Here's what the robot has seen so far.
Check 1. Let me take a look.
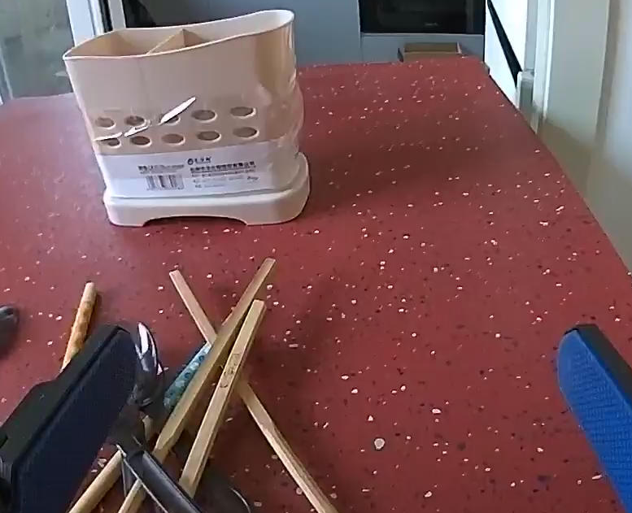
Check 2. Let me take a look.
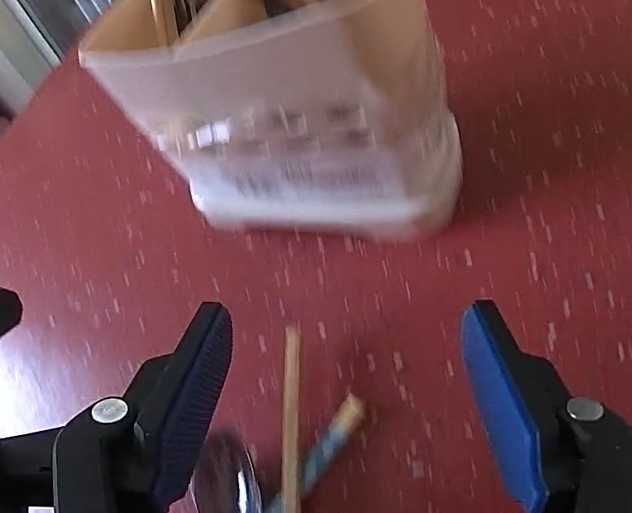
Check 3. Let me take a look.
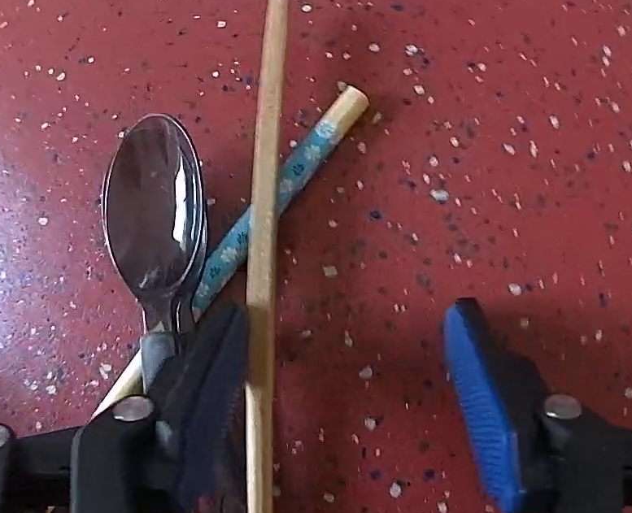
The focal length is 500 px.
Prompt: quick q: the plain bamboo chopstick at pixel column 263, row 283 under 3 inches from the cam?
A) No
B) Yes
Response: A)

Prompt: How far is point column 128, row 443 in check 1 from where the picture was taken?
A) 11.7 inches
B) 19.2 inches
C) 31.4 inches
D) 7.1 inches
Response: D)

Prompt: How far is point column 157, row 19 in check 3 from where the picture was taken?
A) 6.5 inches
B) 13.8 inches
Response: A)

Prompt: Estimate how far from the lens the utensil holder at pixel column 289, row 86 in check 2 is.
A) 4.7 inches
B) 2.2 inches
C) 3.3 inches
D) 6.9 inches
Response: D)

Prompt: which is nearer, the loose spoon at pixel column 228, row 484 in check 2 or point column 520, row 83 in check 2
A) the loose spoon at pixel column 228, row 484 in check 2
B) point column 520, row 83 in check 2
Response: A)

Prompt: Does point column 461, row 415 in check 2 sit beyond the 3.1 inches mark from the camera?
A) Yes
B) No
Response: A)

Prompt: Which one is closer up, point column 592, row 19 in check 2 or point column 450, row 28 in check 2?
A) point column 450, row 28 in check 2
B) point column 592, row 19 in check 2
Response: B)

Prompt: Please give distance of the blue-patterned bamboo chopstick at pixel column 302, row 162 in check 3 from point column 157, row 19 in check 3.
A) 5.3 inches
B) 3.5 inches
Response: B)

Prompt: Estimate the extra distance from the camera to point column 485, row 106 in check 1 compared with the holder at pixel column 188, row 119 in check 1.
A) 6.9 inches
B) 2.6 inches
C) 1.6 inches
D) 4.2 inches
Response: A)

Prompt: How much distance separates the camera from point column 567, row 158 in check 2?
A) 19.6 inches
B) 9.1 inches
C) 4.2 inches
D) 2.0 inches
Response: B)

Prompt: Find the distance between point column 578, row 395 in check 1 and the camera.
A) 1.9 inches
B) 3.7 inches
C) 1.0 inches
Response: B)

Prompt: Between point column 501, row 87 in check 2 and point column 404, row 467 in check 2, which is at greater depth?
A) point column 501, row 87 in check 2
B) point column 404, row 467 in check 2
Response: A)

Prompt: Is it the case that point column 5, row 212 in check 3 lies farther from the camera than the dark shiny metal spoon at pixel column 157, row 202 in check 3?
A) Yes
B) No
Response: A)

